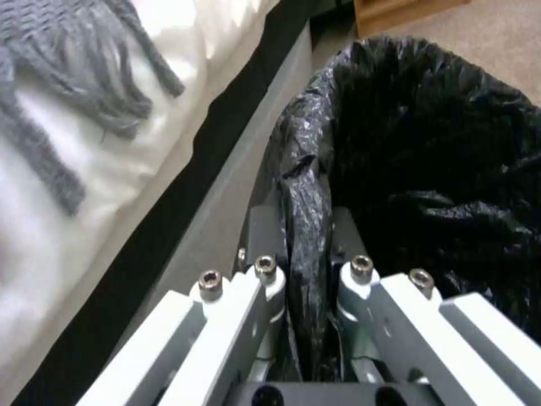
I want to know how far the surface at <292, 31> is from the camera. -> 79.5 centimeters.
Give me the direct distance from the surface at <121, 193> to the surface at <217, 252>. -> 23.6 centimeters.
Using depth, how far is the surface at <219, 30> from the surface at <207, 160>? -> 15.1 centimeters.
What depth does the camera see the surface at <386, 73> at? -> 15.8 centimeters.
